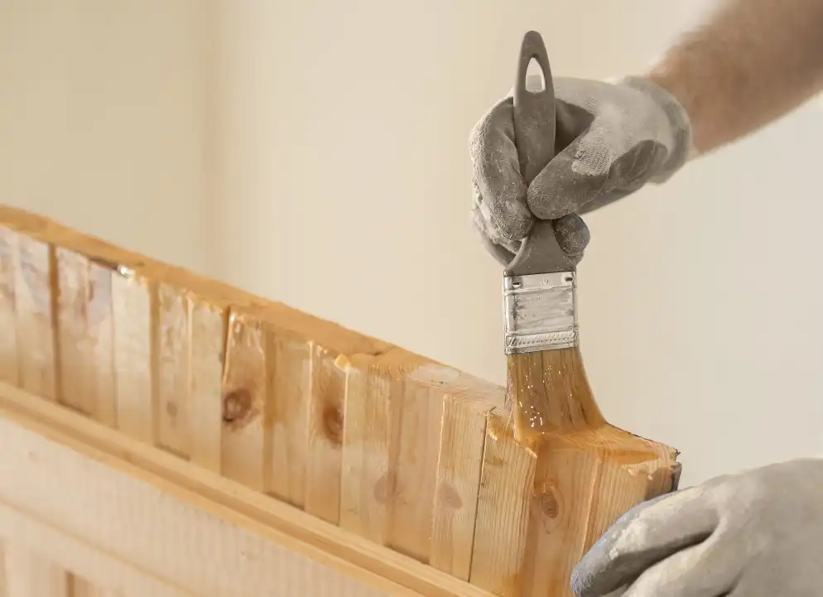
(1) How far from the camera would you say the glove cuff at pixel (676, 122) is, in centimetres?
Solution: Approx. 76.1 cm
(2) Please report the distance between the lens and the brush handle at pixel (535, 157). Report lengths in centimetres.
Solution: Approx. 62.9 cm
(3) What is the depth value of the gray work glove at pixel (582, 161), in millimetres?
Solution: Approx. 630 mm
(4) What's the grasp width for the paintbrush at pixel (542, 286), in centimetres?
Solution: Approx. 4.0 cm
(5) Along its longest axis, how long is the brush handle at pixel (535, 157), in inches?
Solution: Approx. 5.3 in
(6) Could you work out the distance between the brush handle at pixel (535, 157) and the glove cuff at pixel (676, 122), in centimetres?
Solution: Approx. 17.7 cm
